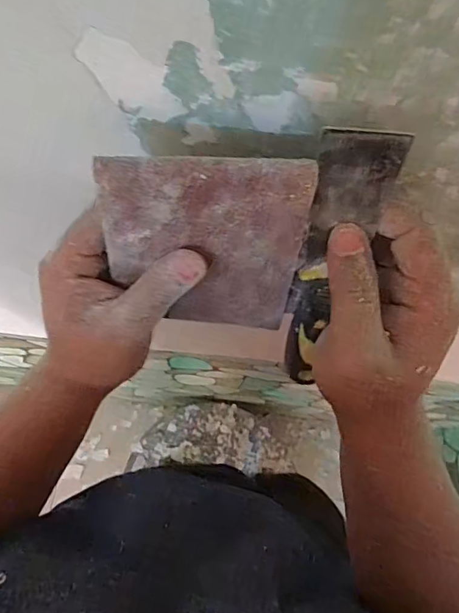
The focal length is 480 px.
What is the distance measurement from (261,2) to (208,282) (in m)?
0.144

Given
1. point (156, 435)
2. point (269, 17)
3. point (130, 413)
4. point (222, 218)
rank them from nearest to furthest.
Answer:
point (269, 17) → point (222, 218) → point (156, 435) → point (130, 413)

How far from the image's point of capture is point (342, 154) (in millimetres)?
206

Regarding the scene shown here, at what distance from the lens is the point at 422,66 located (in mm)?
184

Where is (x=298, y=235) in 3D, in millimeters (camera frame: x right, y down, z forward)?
(34, -36, 238)

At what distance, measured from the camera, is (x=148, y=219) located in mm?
226

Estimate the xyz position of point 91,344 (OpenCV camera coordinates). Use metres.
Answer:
(-0.075, 0.020, 0.262)

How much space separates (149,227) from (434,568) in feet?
0.882

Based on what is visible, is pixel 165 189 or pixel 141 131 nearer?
pixel 165 189

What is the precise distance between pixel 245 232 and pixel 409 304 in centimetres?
8.6

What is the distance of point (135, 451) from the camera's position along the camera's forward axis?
4.722 feet

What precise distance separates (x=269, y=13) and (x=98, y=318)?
17.0 cm

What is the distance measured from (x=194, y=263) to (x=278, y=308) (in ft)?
0.212

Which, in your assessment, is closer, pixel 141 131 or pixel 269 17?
pixel 269 17

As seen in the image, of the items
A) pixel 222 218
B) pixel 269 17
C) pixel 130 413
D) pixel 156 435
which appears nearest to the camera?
pixel 269 17

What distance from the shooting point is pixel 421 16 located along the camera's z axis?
16.2 centimetres

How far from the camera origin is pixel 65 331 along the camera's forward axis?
0.879ft

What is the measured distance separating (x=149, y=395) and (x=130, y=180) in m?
1.289

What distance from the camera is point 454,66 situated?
0.184 m

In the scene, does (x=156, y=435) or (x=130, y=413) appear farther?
(x=130, y=413)

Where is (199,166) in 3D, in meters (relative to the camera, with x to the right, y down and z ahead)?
(-0.014, -0.062, 0.206)

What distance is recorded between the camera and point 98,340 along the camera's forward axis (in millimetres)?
259

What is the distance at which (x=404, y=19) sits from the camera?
164 mm
